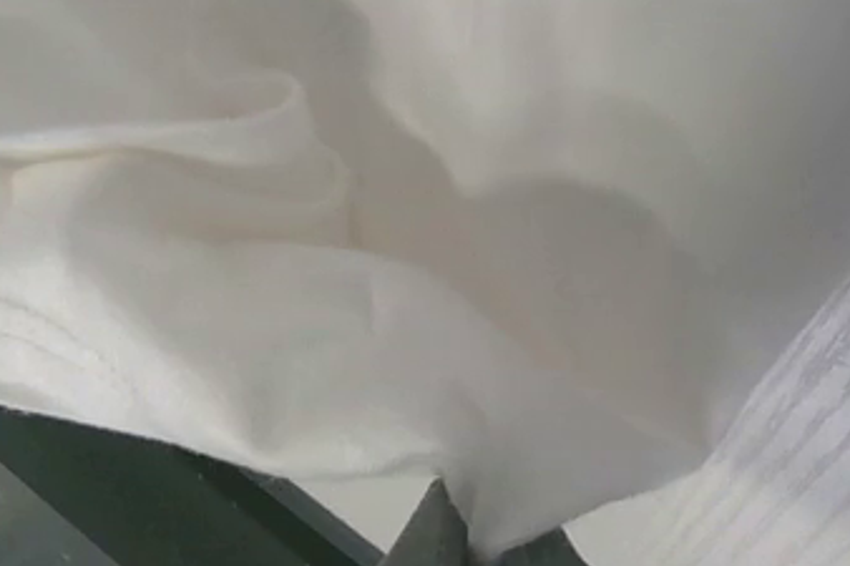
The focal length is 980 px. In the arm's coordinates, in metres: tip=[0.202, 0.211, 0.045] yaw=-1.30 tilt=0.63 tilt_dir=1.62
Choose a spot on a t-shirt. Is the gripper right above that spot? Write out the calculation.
T-shirt: at (441, 122)
Spot straight below the gripper: (580, 381)
Gap right in the picture ≈ -0.032 m
Gap up in the picture ≈ 0.037 m
Picture right, in the arm's axes = (cos(yaw), sin(yaw)) = (cos(-1.30), sin(-1.30)) = (0.267, -0.964)
Picture up, in the arm's axes = (-sin(yaw), cos(yaw)) = (0.964, 0.267)
Move = gap right × picture right + gap up × picture up = -0.032 × (0.267, -0.964) + 0.037 × (0.964, 0.267) = (0.027, 0.041) m
New position = tip + move = (0.202, 0.211) + (0.027, 0.041) = (0.229, 0.252) m
Length of the move = √(0.027² + 0.041²) = 0.049 m
Lined up (within 0.02 m)? 0.049 ≥ 0.02, so no
